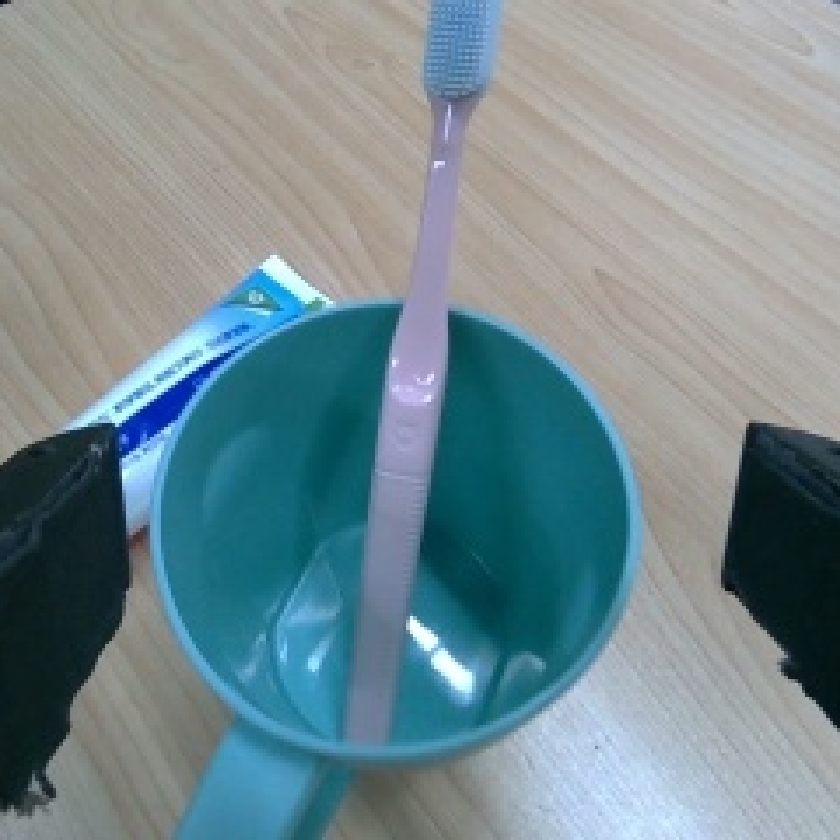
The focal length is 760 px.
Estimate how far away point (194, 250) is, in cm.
30.2
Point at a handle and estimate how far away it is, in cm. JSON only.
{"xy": [271, 792], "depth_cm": 12.1}
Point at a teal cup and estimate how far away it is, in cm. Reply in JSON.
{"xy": [526, 568], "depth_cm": 19.7}
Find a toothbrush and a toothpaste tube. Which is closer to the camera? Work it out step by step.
Toothbrush: at (390, 568), depth ≈ 16.8 cm
Toothpaste tube: at (271, 299), depth ≈ 27.3 cm
Depths: 16.8 < 27.3
Closer: toothbrush
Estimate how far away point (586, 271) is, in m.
0.29
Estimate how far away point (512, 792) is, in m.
0.20
